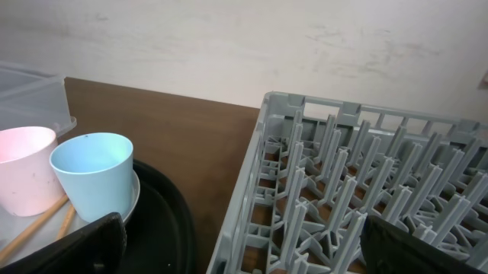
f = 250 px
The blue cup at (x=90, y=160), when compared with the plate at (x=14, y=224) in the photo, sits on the right.
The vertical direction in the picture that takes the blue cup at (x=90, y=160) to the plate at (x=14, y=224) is down.
